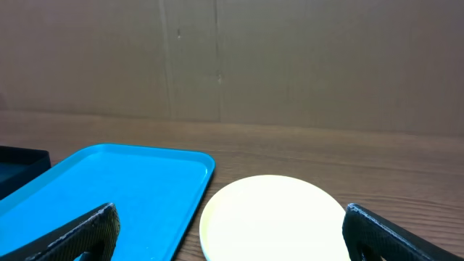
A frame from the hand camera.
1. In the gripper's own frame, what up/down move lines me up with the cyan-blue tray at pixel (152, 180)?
18.1 cm down
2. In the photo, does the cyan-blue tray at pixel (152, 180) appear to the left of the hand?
Yes
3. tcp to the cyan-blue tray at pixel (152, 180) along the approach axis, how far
26.5 cm
